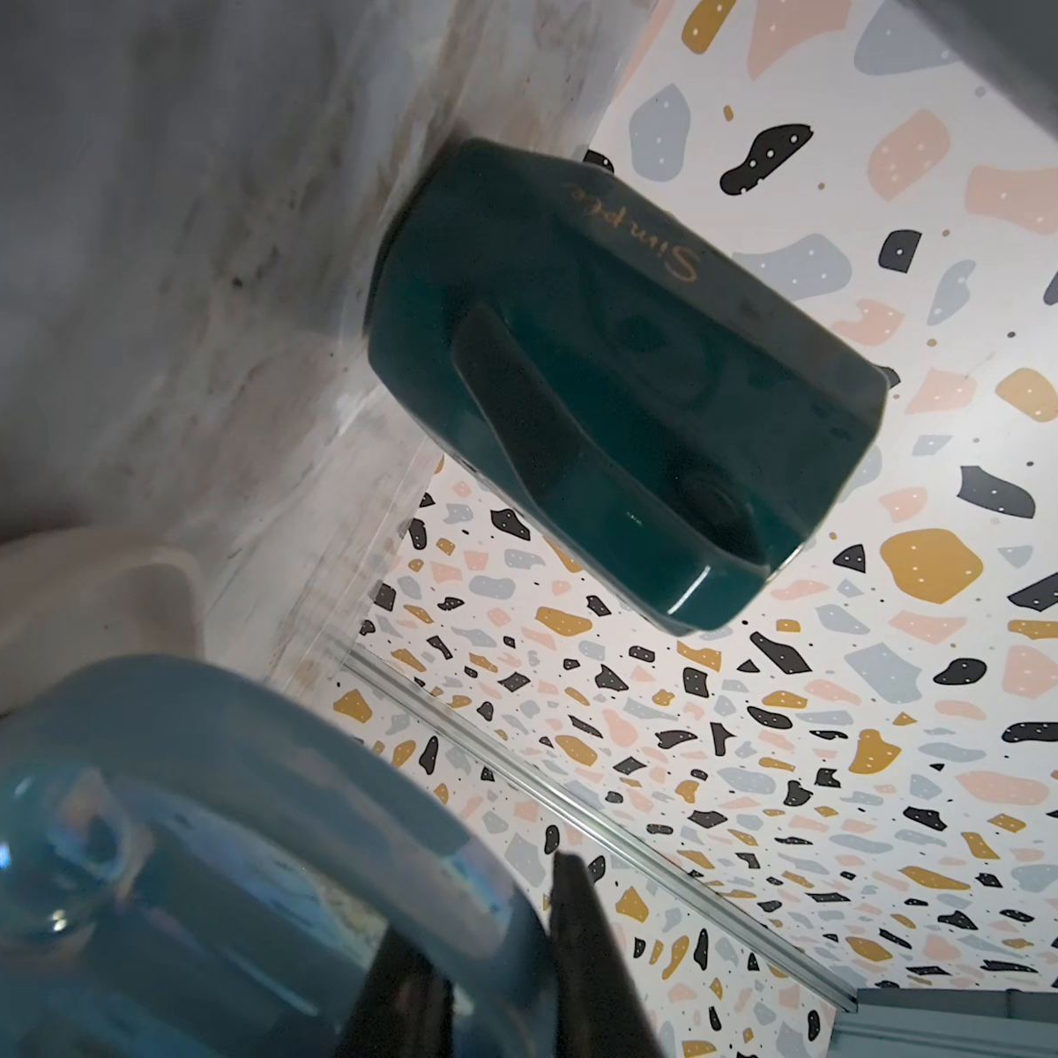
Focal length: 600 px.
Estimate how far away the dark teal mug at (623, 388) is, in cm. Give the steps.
True size ≈ 11.2 cm
Endpoints: (398, 220), (813, 531)
Size in pixels = √((813 - 398)² + (531 - 220)²) = 519 px
Distance = focal length · true size / size in pixels = 600 · 11.2 / 519 = 12.9 cm
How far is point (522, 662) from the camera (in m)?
0.719
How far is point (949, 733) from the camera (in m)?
0.510
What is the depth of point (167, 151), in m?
0.070
